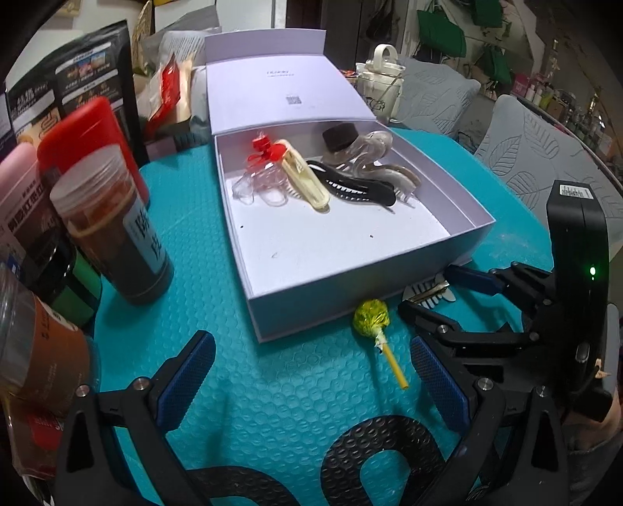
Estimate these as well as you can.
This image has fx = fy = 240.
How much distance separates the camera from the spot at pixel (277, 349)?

approx. 15.3 centimetres

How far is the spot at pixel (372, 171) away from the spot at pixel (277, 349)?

approx. 21.6 centimetres

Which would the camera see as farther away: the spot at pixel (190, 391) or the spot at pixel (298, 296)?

the spot at pixel (298, 296)

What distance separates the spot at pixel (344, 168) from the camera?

approx. 27.8 centimetres

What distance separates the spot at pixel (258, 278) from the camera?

approx. 18.4 centimetres

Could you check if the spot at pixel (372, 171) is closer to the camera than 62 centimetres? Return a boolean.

true

